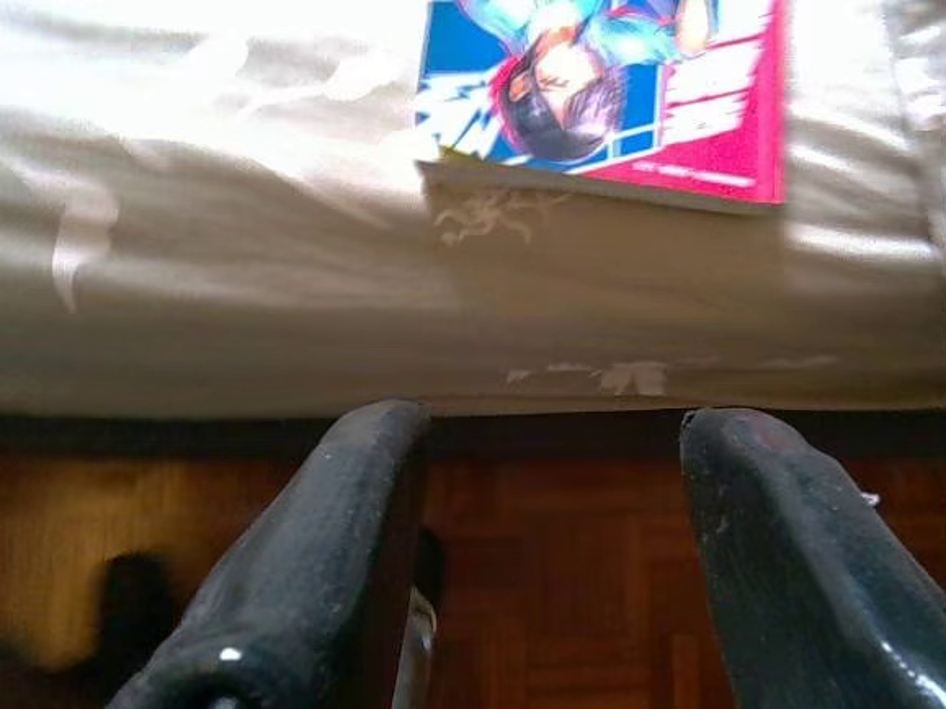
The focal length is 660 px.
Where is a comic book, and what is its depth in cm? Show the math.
Location: (638, 98)
Endpoints: (415, 105), (780, 105)
Apparent size = 780 - 415 = 365 px
Physical size ~ 14.1 cm
Distance from the camera = focal length * physical size / apparent size = 660 * 14.1 / 365 = 25.5 cm
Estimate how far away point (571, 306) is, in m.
0.270
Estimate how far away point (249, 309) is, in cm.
26.8
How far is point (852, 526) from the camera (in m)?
0.064
